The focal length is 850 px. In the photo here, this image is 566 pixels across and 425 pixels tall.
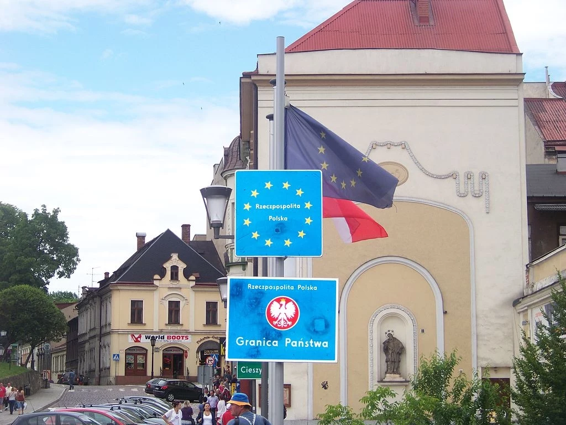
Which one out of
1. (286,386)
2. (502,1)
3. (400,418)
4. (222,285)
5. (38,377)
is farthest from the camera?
(38,377)

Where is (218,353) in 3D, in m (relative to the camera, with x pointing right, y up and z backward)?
(-5.35, -11.62, -69.88)

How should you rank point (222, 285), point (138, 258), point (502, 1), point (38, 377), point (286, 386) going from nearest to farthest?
point (222, 285) → point (286, 386) → point (502, 1) → point (38, 377) → point (138, 258)

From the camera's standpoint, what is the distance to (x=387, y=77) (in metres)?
31.1

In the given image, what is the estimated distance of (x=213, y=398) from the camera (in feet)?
84.9

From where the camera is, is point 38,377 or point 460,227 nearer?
point 460,227

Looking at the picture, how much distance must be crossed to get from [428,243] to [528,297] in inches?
159

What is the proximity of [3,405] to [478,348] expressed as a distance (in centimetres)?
2613

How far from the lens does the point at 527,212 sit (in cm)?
3116

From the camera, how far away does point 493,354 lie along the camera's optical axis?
3009 centimetres

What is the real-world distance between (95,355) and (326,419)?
68.6 m

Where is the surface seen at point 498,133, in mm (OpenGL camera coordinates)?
(7898, 2910, -31141)

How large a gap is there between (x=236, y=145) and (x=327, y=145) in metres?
57.5

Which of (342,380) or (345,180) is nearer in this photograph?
(345,180)

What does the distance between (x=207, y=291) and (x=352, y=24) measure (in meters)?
40.7

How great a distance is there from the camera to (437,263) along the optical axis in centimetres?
3050

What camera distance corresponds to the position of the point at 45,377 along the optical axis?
69.7m

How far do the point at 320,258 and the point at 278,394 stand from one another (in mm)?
22060

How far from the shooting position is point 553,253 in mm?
25859

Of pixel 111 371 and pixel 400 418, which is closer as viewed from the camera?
pixel 400 418

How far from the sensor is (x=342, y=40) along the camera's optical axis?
3316 centimetres

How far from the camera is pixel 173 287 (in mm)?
70562

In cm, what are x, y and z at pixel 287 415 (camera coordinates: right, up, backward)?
(14, -702, -2944)
